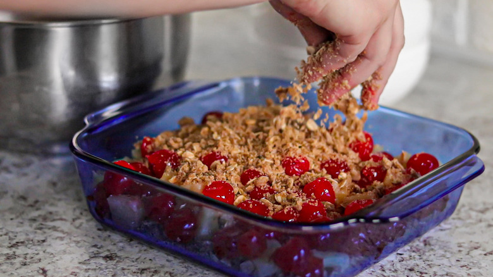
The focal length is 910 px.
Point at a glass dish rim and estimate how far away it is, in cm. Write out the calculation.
Location: (234, 209)
Endpoints: (76, 136), (480, 171)
Size in pixels = sqrt((480 - 76)**2 + (171 - 136)**2) = 406 px
True size ~ 24.5 cm
Distance from the camera = focal length * true size / size in pixels = 910 * 24.5 / 406 = 54.9 cm
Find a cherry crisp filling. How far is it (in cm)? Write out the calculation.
Location: (277, 162)
Endpoints: (115, 162), (436, 165)
Size in pixels = sqrt((436 - 115)**2 + (165 - 162)**2) = 321 px
True size ~ 22.0 cm
Distance from the camera = focal length * true size / size in pixels = 910 * 22.0 / 321 = 62.4 cm
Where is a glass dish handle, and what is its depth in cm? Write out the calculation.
Location: (148, 100)
Endpoints: (84, 119), (219, 83)
Size in pixels = sqrt((219 - 84)**2 + (119 - 83)**2) = 140 px
True size ~ 10.8 cm
Distance from the camera = focal length * true size / size in pixels = 910 * 10.8 / 140 = 70.2 cm
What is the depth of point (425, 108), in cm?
85.9
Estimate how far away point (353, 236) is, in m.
0.527
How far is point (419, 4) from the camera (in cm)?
77.9
